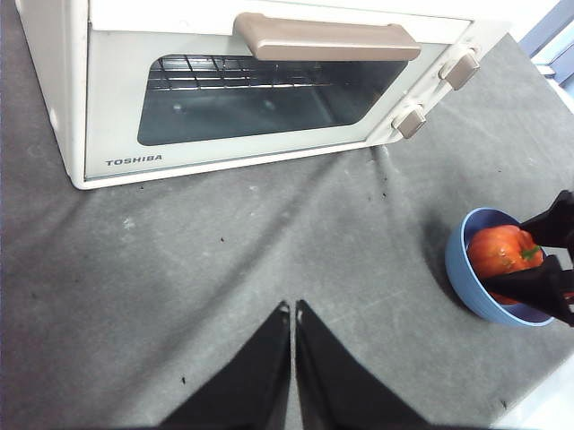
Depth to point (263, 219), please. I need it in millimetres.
Around 406 millimetres.
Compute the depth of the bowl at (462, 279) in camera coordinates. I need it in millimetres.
Around 421 millimetres.
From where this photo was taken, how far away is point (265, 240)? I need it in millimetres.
Around 395 millimetres.
